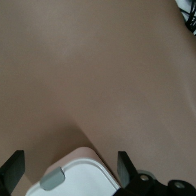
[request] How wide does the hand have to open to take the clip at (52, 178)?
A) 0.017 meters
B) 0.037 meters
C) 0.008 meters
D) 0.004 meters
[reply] B
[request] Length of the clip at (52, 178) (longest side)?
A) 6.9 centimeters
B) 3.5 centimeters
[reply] A
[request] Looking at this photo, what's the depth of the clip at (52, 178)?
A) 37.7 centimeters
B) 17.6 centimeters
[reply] A
